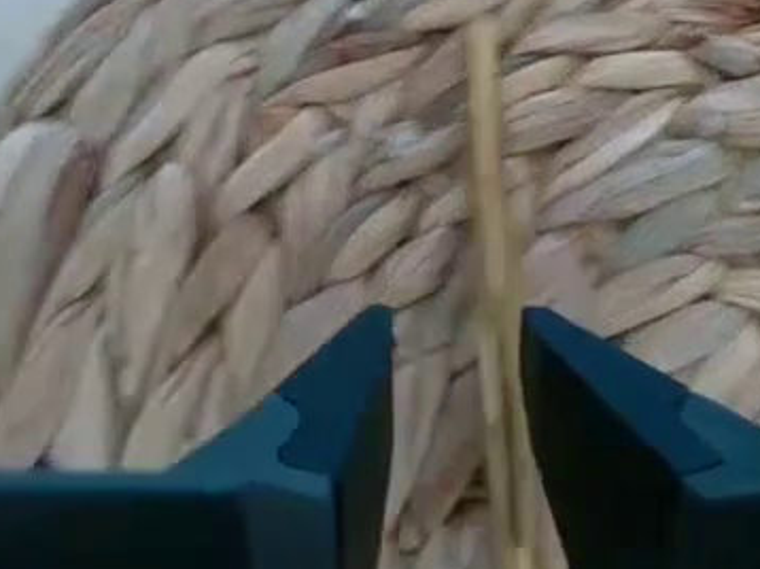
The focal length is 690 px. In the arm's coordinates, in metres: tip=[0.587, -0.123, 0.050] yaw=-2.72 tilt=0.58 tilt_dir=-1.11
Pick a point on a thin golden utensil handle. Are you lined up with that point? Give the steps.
Thin golden utensil handle: pixel (510, 468)
Spot straight below the gripper: (460, 351)
Offset right in the image ≈ 0.009 m
Offset up in the image ≈ -0.022 m
Image right, in the arm's axes = (cos(yaw), sin(yaw)) = (cos(-2.72), sin(-2.72)) = (-0.912, -0.409)
Image up, in the arm's axes = (-sin(yaw), cos(yaw)) = (0.409, -0.912)
Move = offset right × image right + offset up × image up = 0.009 × (-0.912, -0.409) + (-0.022) × (0.409, -0.912) = (-0.017, 0.016) m
Target = tip + move = (0.587, -0.123) + (-0.017, 0.016) = (0.570, -0.107) m
Distance to move = √((-0.017)² + 0.016²) = 0.023 m
Lined up (within 0.02 m)? 0.023 ≥ 0.02, so no
